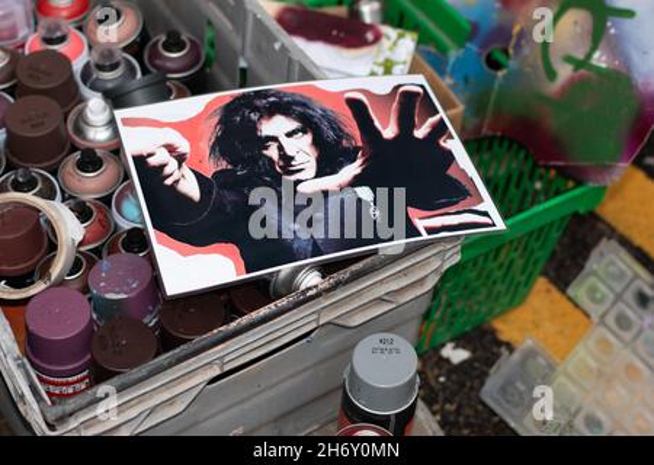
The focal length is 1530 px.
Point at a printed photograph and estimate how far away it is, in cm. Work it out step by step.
Position in the image: (297, 178)
Opposite edges: (137, 189), (471, 163)
Apparent size = √((471 - 137)² + (189 - 163)²) = 335 px
Real size ≈ 30.8 cm
Depth = focal length · real size / apparent size = 1530 · 30.8 / 335 = 140.7 cm
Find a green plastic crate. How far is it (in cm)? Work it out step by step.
Position in the image: (509, 250)
Opposite edges: (425, 350), (547, 167)
Apparent size = √((547 - 425)² + (350 - 167)²) = 220 px
Real size ≈ 25.2 cm
Depth = focal length · real size / apparent size = 1530 · 25.2 / 220 = 175.3 cm
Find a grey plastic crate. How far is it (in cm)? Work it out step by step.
Position in the image: (289, 382)
Opposite edges: (147, 432), (429, 301)
Apparent size = √((429 - 147)² + (432 - 301)²) = 311 px
Real size ≈ 29.1 cm
Depth = focal length · real size / apparent size = 1530 · 29.1 / 311 = 143.2 cm
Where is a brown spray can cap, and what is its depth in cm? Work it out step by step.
Position in the image: (35, 132)
Opposite edges: (29, 96), (42, 169)
Apparent size = √((42 - 29)² + (169 - 96)²) = 74 px
Real size ≈ 7.2 cm
Depth = focal length · real size / apparent size = 1530 · 7.2 / 74 = 148.9 cm
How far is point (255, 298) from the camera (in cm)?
139.1
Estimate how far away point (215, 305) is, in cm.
137.6
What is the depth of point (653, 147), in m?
2.038
